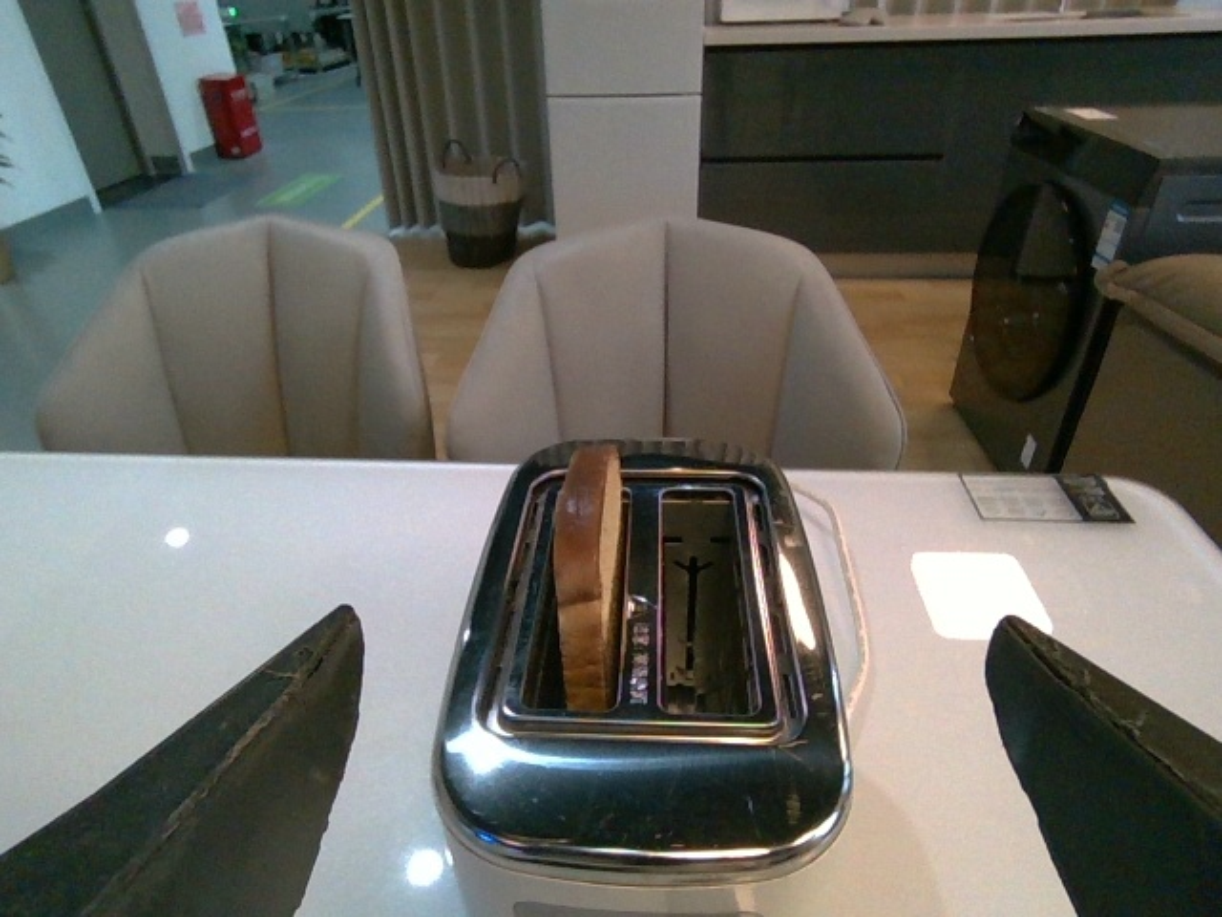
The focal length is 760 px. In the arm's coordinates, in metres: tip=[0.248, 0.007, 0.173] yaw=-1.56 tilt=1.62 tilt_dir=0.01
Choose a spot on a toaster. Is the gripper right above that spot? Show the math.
Toaster: pixel (650, 765)
Going straight down, the gripper lands: below the image
Offset right in the image ≈ 0.001 m
Offset up in the image ≈ 0.106 m
Image right, in the arm's axes = (cos(yaw), sin(yaw)) = (cos(-1.56), sin(-1.56)) = (0.011, -1.000)
Image up, in the arm's axes = (-sin(yaw), cos(yaw)) = (1.000, 0.011)
Move = offset right · image right + offset up · image up = 0.001 · (0.011, -1.000) + 0.106 · (1.000, 0.011) = (0.106, 0.000) m
Goal = tip + move = (0.248, 0.007) + (0.106, 0.000) = (0.354, 0.007) m
Distance to move = √(0.106² + 0.000²) = 0.106 m
Lined up (within 0.02 m)? 0.106 ≥ 0.02, so no
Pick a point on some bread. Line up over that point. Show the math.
Bread: pixel (590, 570)
Going straight down, the gripper lands: below the image
Offset right in the image ≈ -0.019 m
Offset up in the image ≈ 0.166 m
Image right, in the arm's axes = (cos(yaw), sin(yaw)) = (cos(-1.56), sin(-1.56)) = (0.011, -1.000)
Image up, in the arm's axes = (-sin(yaw), cos(yaw)) = (1.000, 0.011)
Move = offset right · image right + offset up · image up = -0.019 · (0.011, -1.000) + 0.166 · (1.000, 0.011) = (0.166, 0.021) m
Goal = tip + move = (0.248, 0.007) + (0.166, 0.021) = (0.414, 0.028) m
Distance to move = √(0.166² + 0.021²) = 0.167 m
Lined up to begin with (within 0.02 m)? 0.167 ≥ 0.02, so no
